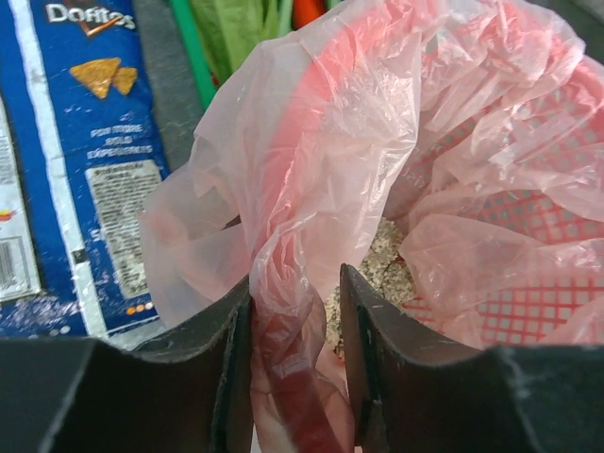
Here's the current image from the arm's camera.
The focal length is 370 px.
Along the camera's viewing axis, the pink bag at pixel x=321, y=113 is 132 millimetres out.
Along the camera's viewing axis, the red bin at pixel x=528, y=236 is 235 millimetres out.
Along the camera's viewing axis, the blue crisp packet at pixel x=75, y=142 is 265 millimetres out.
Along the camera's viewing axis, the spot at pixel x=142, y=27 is 330 millimetres out.
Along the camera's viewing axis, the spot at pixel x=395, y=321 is 89 millimetres out.
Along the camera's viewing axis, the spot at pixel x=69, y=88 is 268 millimetres out.
